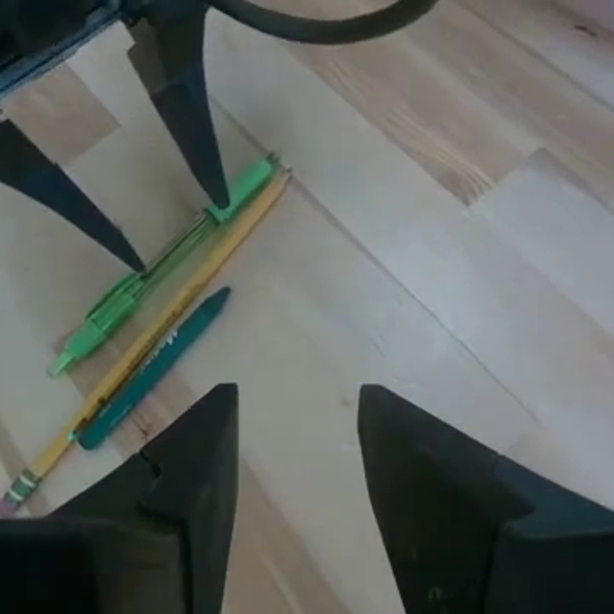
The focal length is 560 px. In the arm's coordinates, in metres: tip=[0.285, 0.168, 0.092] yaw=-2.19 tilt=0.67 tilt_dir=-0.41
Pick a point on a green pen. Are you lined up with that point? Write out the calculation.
Green pen: at (164, 265)
Where the gripper would land if lowered vertically: (322, 441)
Error right in the image ≈ -0.067 m
Error up in the image ≈ 0.077 m
Image right, in the arm's axes = (cos(yaw), sin(yaw)) = (cos(-2.19), sin(-2.19)) = (-0.580, -0.814)
Image up, in the arm's axes = (-sin(yaw), cos(yaw)) = (0.814, -0.580)
Move = error right × image right + error up × image up = -0.067 × (-0.580, -0.814) + 0.077 × (0.814, -0.580) = (0.102, 0.010) m
Goal = tip + move = (0.285, 0.168) + (0.102, 0.010) = (0.387, 0.178) m
Length of the move = √(0.102² + 0.010²) = 0.102 m
Lined up (within 0.02 m)? 0.102 ≥ 0.02, so no
